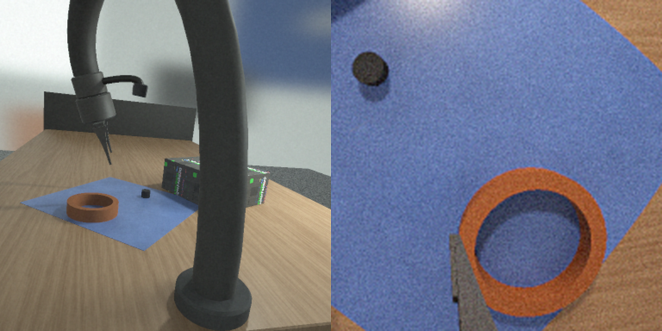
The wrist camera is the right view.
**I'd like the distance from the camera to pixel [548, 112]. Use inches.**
around 9.1 in

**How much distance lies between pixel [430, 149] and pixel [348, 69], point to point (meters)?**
around 0.079 m

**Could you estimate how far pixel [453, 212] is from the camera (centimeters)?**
around 23.2 cm

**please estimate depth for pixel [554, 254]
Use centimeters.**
around 24.1 cm

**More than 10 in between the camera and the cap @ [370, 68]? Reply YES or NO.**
NO

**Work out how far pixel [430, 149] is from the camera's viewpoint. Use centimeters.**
around 22.7 cm

